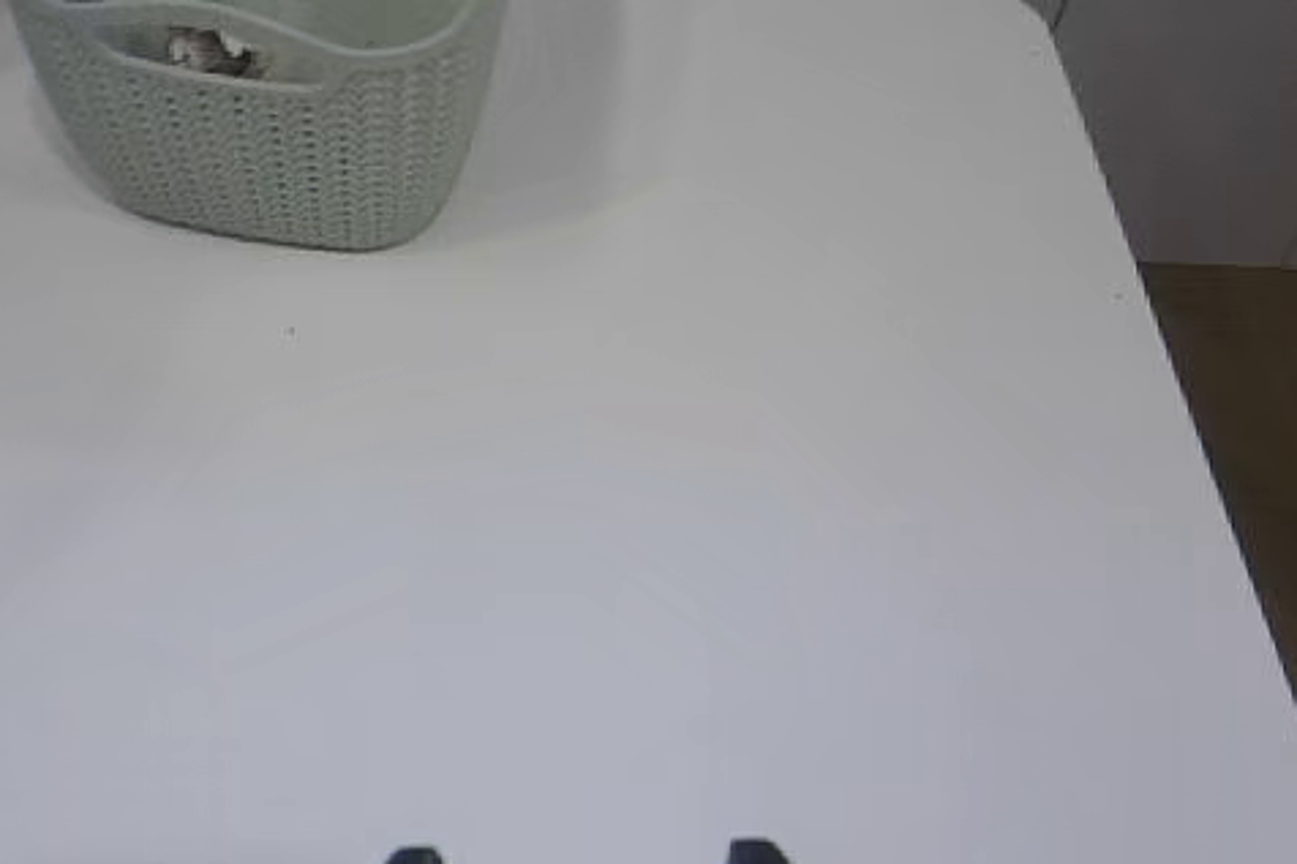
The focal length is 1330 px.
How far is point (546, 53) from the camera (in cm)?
56.0
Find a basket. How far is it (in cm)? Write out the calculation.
Location: (339, 148)
Endpoints: (66, 125), (472, 125)
Span in the image = 472 - 66 = 406 px
Physical span ~ 13.2 cm
Distance from the camera = focal length * physical span / span in the image = 1330 * 13.2 / 406 = 43.2 cm
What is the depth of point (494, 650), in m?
0.398
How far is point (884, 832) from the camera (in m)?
0.379
